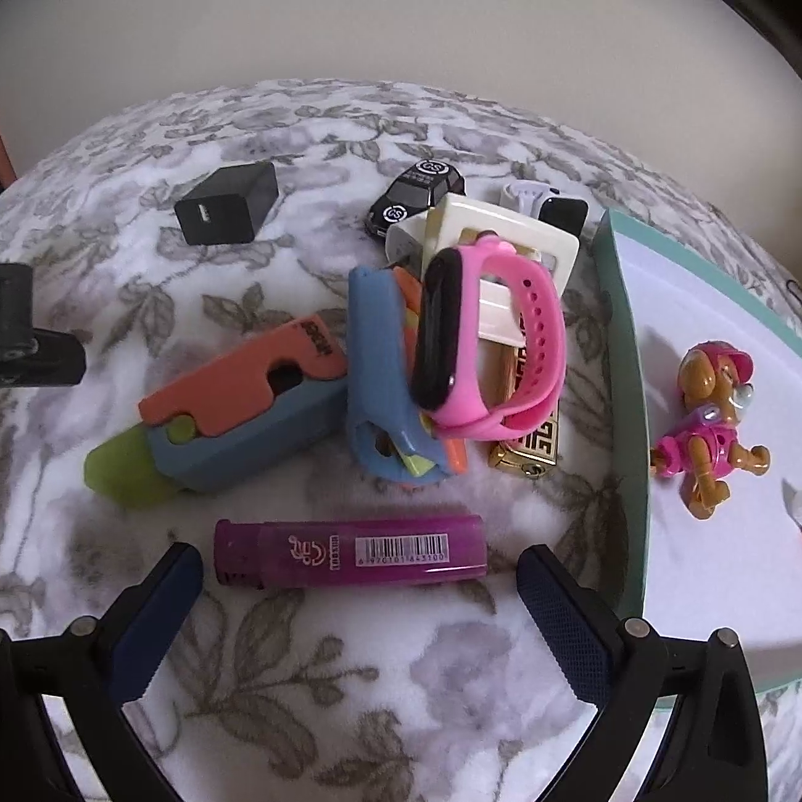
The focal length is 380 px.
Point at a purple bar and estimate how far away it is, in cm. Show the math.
Position in the image: (446, 546)
Opposite edges: (349, 521), (350, 584)
Size in the image = √((350 − 349)² + (584 − 521)²) = 63 px
Physical size ≈ 1.8 cm
Distance from the camera = focal length × physical size / size in the image = 380 × 1.8 / 63 = 10.9 cm
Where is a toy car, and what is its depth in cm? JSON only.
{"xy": [422, 185], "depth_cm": 15.6}
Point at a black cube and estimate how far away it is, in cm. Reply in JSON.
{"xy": [227, 207], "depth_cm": 15.5}
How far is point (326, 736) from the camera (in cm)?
8.7
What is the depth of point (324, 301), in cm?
15.4
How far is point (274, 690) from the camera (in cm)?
9.3
